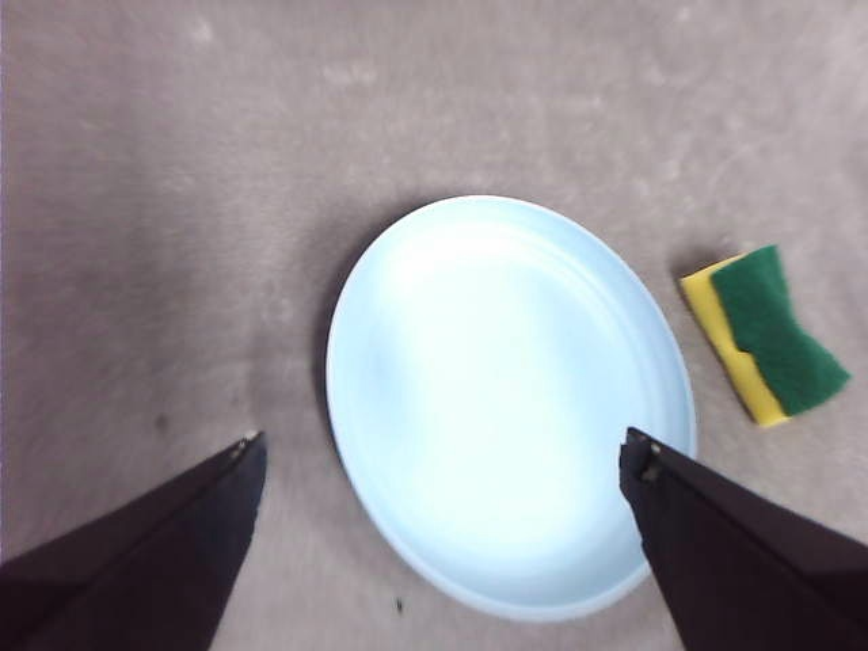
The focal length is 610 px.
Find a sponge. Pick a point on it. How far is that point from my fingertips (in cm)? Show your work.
Where the fingertips would meet: pixel (443, 450), depth ≈ 13.3 cm
Sponge: pixel (781, 372), depth ≈ 37.4 cm
Forward = object depth - fingertip depth = 37.4 - 13.3 = 24.1 cm
Right of the fingertips ≈ 20.4 cm
Down from the fingertips ≈ 0.1 cm
Distance = sqrt(forward^2 + right^2 + down^2) = sqrt(24.1^2 + 20.4^2 + 0.1^2) = 31.6 cm
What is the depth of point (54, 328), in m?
0.243
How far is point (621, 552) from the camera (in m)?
0.305
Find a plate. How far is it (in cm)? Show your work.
Position in the image: (498, 346)
Opposite edges: (435, 583), (575, 224)
Span in pixels = sqrt((575 - 435)^2 + (583 - 224)^2) = 385 px
True span ≈ 19.9 cm
Depth = focal length * true span / span in pixels = 610 * 19.9 / 385 = 31.5 cm
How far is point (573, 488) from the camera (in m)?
0.312
